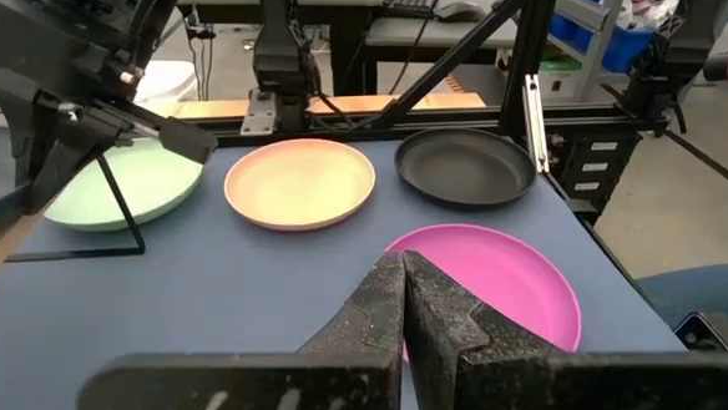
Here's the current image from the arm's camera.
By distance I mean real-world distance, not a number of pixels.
> Judging from the image, how far is the spot at column 39, row 185 from the spot at column 378, row 138?
Roughly 466 mm
> Of the spot at column 3, row 332 and the spot at column 349, row 335, which sits deeper in the scene?
The spot at column 3, row 332
> Compared with the spot at column 394, row 318, is the spot at column 47, row 229 closer to the camera? Reply YES or NO.
NO
> For this image, determine the depth of the spot at column 134, row 228.
Roughly 431 mm
> camera distance: the spot at column 378, row 138 less than the spot at column 39, row 185? Reply YES or NO.
NO
